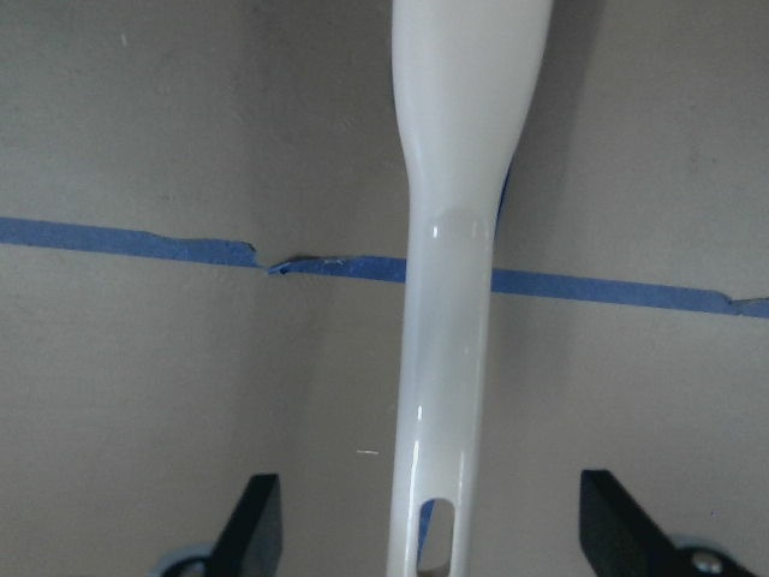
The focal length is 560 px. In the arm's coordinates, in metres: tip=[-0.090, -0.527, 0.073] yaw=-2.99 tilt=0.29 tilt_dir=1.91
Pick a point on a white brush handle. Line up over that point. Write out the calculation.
White brush handle: pixel (465, 54)
Going straight down, the gripper lands at: (429, 493)
Error right in the picture ≈ 0.011 m
Error up in the picture ≈ 0.117 m
Picture right, in the arm's axes = (cos(yaw), sin(yaw)) = (cos(-2.99), sin(-2.99)) = (-0.989, -0.151)
Picture up, in the arm's axes = (-sin(yaw), cos(yaw)) = (0.151, -0.989)
Move = error right × picture right + error up × picture up = 0.011 × (-0.989, -0.151) + 0.117 × (0.151, -0.989) = (0.007, -0.117) m
New position = tip + move = (-0.090, -0.527) + (0.007, -0.117) = (-0.083, -0.644) m
Length of the move = √(0.007² + (-0.117)²) = 0.117 m
Lined up to begin with (within 0.02 m)? 0.117 ≥ 0.02, so no
